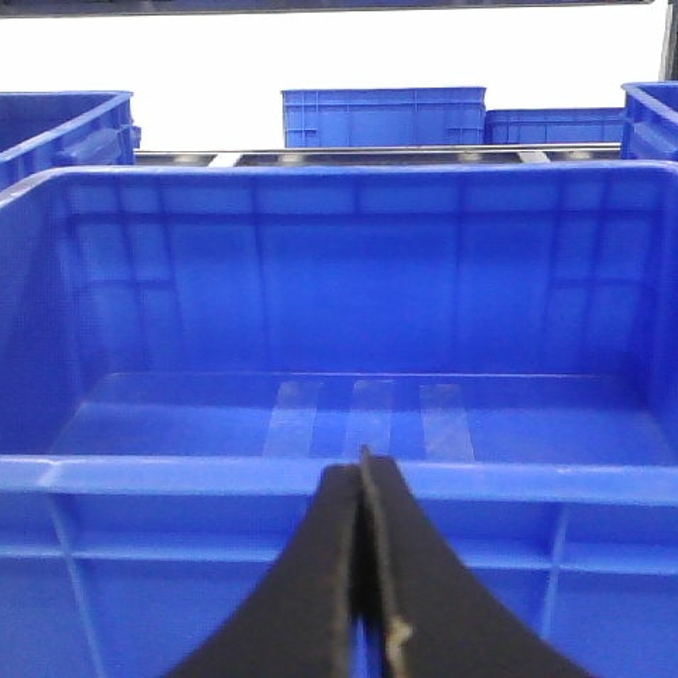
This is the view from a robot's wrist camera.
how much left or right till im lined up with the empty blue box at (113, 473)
Should be 6.7 cm to the left.
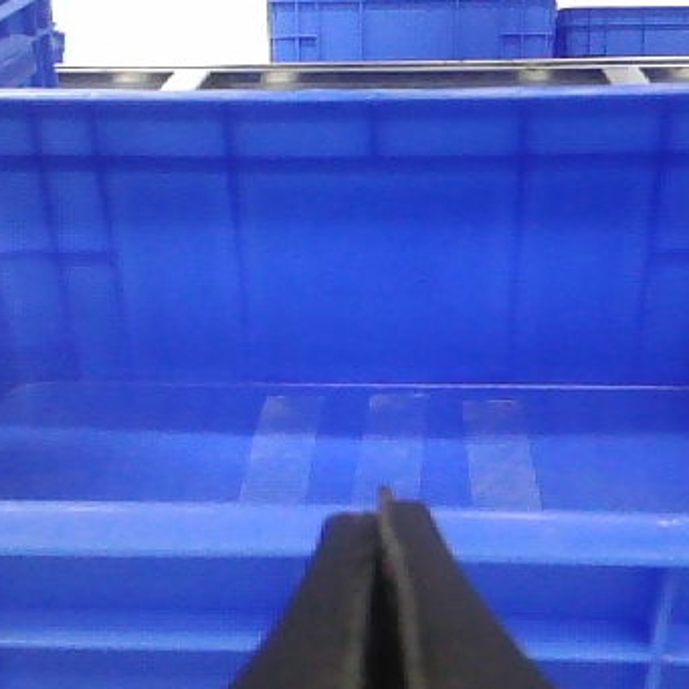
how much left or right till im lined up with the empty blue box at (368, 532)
Should be 0.2 cm to the left.
